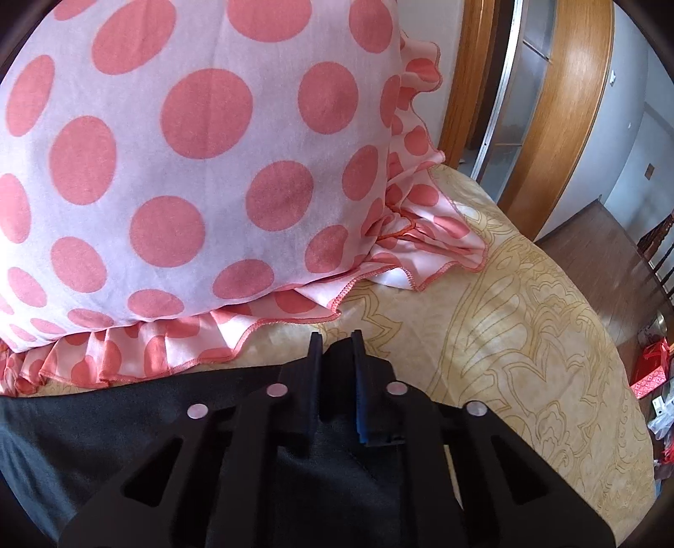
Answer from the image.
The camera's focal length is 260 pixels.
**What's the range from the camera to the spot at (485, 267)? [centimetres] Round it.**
16 centimetres.

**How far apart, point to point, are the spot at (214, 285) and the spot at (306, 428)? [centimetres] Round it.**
6 centimetres.

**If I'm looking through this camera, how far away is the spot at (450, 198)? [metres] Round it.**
0.20 metres.

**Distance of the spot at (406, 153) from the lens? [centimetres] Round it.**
17 centimetres.

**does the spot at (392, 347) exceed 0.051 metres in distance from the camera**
Yes.

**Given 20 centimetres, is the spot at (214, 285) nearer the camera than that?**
Yes.

